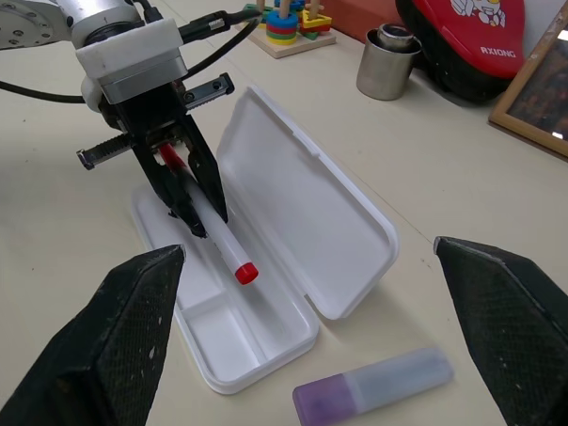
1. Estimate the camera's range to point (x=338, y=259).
Approx. 264 mm.
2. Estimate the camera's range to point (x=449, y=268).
Approx. 96 mm.
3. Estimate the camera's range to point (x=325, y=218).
Approx. 267 mm.
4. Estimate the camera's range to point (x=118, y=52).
Approx. 185 mm.
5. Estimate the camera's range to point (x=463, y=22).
Approx. 507 mm.
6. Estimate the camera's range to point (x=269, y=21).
Approx. 563 mm.
